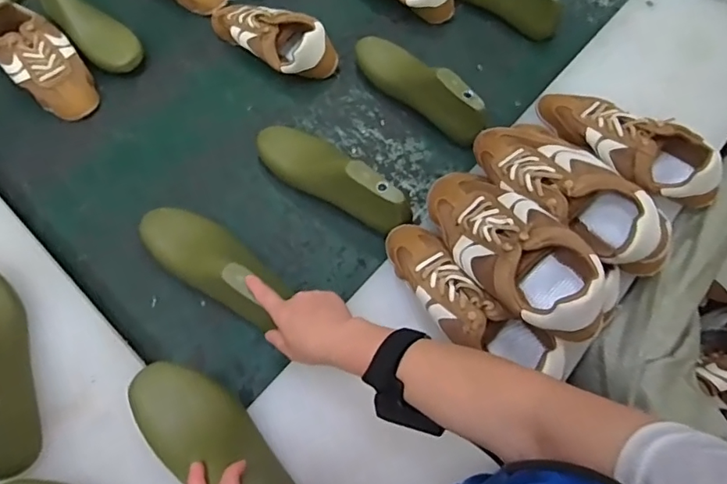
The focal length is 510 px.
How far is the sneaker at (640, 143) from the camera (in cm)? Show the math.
Edge pixels: (537, 113), (721, 178)
True size parallel to the image plane ~ 26.1 cm
Size in the image = sqrt((721 - 537)**2 + (178 - 113)**2) = 195 px
Distance from the camera = focal length * true size / size in the image = 510 * 26.1 / 195 = 68.3 cm
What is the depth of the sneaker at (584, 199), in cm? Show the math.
Edge pixels: (486, 130), (666, 260)
True size parallel to the image plane ~ 26.3 cm
Size in the image = sqrt((666 - 486)**2 + (260 - 130)**2) = 222 px
Distance from the camera = focal length * true size / size in the image = 510 * 26.3 / 222 = 60.4 cm
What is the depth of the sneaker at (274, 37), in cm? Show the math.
Edge pixels: (212, 27), (336, 52)
True size parallel to the image plane ~ 21.5 cm
Size in the image = sqrt((336 - 212)**2 + (52 - 27)**2) = 126 px
Distance from the camera = focal length * true size / size in the image = 510 * 21.5 / 126 = 87.0 cm
